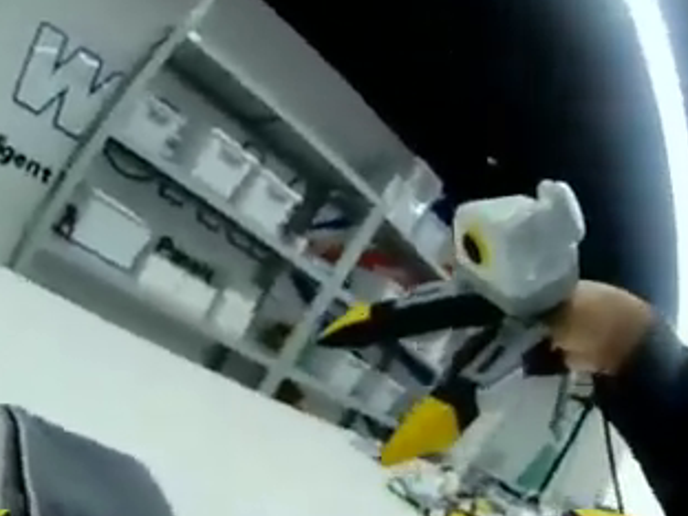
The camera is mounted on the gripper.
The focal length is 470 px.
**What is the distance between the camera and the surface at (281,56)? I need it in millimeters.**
2884mm

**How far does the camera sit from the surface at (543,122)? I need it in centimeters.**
277cm

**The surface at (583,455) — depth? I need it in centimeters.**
493cm

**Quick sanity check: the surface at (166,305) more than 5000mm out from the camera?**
No

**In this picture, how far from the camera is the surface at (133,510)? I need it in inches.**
10in

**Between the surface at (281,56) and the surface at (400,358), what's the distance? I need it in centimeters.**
266cm

